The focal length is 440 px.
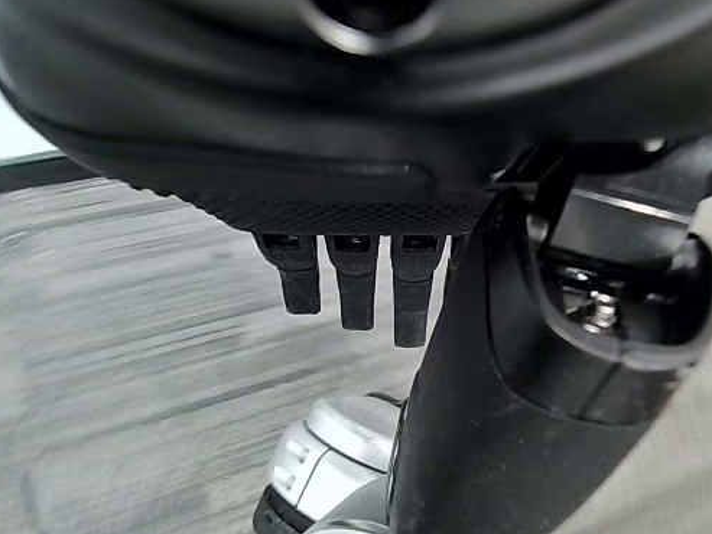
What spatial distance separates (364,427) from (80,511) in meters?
0.41

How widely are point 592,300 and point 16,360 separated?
2.056ft

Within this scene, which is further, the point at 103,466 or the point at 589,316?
the point at 103,466

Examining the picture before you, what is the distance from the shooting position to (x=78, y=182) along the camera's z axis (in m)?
0.59

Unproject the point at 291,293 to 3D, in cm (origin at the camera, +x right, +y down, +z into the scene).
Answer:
(-2.4, 1.0, 16.5)

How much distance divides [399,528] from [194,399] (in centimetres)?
48.4

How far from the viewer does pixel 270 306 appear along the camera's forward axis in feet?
1.88

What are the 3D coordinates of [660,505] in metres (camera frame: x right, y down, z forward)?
(0.440, 0.345, 0.562)

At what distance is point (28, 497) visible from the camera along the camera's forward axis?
48.2 centimetres

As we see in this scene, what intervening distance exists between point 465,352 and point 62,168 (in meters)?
0.65

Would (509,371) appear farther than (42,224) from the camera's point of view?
No

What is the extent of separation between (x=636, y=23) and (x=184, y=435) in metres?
0.57

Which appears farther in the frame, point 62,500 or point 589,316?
point 62,500

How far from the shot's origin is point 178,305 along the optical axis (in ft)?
1.84

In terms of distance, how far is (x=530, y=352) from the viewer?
0.197 feet

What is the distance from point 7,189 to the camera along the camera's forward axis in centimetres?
56.9

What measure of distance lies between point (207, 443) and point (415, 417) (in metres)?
0.50

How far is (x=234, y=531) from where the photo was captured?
19.40 inches

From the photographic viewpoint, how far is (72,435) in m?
0.50

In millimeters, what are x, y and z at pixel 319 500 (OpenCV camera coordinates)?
(-21, 135, 244)

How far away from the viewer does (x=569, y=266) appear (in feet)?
0.20
